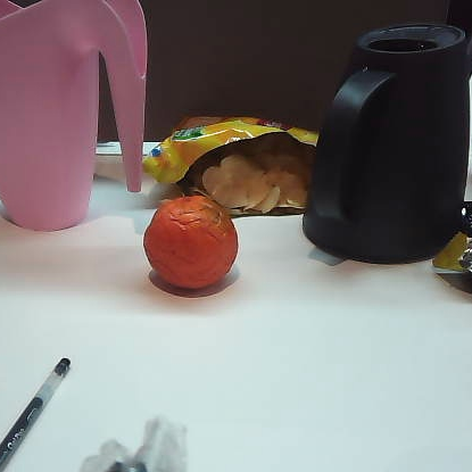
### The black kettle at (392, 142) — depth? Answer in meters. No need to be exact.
I'd say 0.40 m.

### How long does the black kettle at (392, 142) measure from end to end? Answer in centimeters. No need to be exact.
It comes to about 20 cm.

